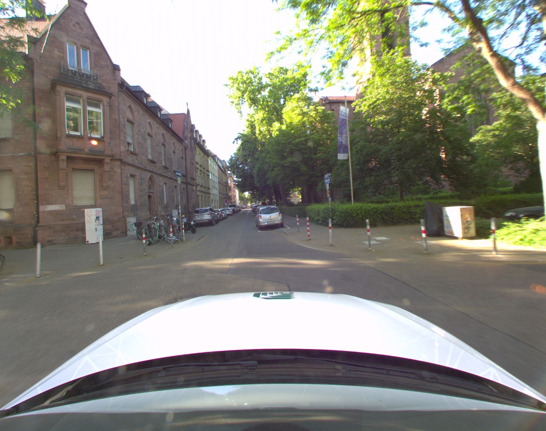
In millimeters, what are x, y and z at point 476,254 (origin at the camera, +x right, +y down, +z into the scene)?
(5376, 1010, 6731)

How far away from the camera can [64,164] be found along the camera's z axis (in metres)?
12.1

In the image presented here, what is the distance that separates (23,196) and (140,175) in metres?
6.43

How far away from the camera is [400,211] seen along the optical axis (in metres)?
12.8

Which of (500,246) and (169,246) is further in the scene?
(169,246)

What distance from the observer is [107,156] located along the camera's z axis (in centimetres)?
1320

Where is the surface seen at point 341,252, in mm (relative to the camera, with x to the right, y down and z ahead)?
(2152, 1135, 7938)

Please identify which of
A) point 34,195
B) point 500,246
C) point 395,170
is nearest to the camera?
point 500,246

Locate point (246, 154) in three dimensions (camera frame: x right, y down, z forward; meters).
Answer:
(-3.57, -8.29, 33.26)

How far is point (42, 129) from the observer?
6771mm

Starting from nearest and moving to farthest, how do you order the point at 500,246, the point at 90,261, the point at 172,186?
the point at 500,246, the point at 90,261, the point at 172,186

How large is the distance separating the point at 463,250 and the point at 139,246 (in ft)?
39.7

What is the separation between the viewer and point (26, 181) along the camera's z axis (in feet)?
40.3

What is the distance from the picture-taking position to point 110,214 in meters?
14.2

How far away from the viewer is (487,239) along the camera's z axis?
833 centimetres

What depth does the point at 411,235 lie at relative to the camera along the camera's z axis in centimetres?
965

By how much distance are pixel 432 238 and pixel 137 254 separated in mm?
10822

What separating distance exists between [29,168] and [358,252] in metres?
15.8

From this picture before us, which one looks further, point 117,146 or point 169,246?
point 117,146

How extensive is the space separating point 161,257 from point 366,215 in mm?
9581

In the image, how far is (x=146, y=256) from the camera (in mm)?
9007

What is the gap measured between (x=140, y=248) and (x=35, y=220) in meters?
6.52
